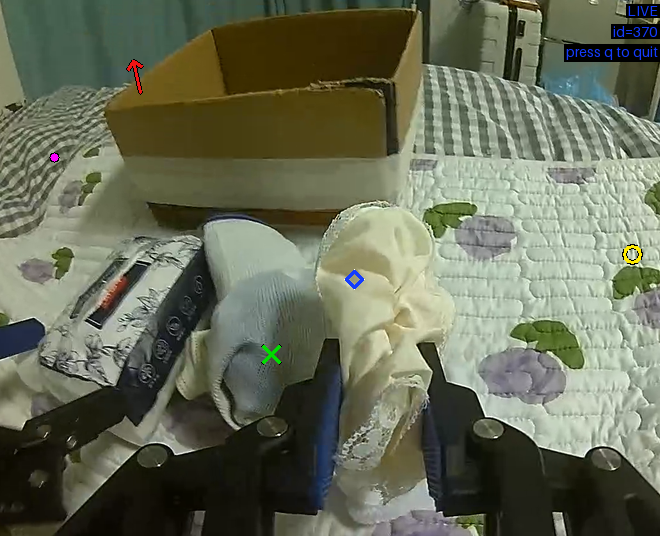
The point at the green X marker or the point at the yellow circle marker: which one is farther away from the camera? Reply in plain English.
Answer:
Out of the point at the green X marker and the point at the yellow circle marker, the one further from the camera is the point at the yellow circle marker.
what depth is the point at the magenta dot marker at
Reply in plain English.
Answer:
Seen from the camera, the point at the magenta dot marker lies at a depth of 40.6 cm.
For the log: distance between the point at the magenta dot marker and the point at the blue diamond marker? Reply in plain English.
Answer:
A straight line from the point at the magenta dot marker to the point at the blue diamond marker would be 49.2 cm long.
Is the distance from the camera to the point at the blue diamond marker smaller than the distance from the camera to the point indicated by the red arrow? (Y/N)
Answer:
Y
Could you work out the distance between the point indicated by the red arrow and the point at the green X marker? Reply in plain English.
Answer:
Between the point indicated by the red arrow and the point at the green X marker, the distance is 134.2 cm.
